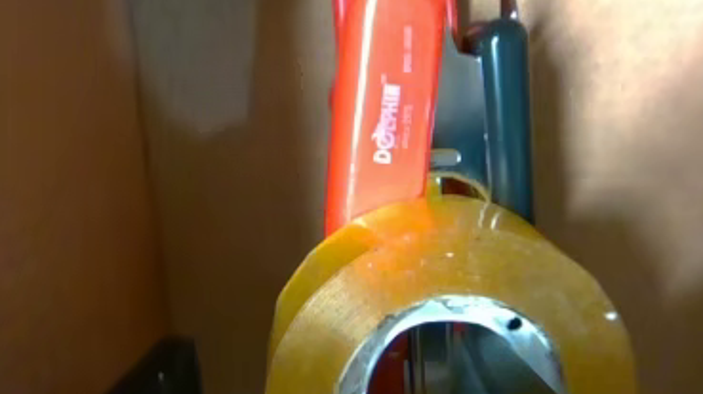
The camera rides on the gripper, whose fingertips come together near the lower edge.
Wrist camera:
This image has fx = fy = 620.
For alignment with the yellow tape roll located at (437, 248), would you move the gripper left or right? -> right
